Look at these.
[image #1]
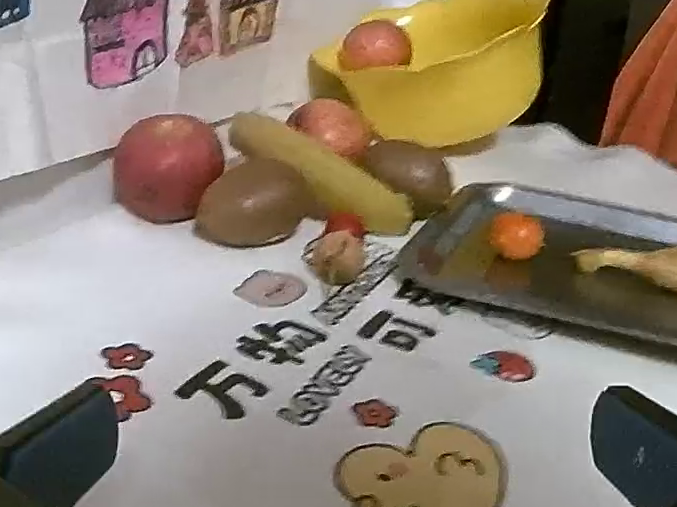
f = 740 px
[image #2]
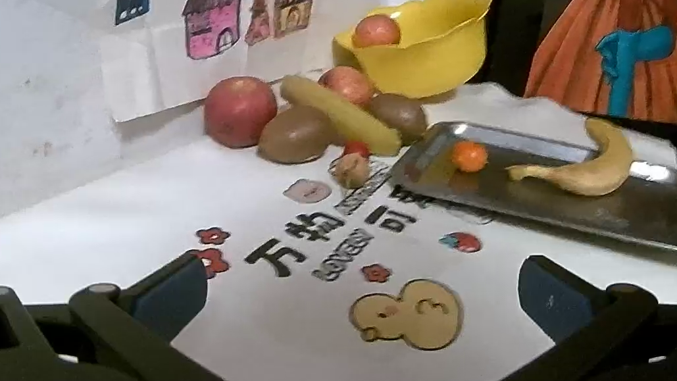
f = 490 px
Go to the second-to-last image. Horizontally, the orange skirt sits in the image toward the right.
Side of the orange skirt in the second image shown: right.
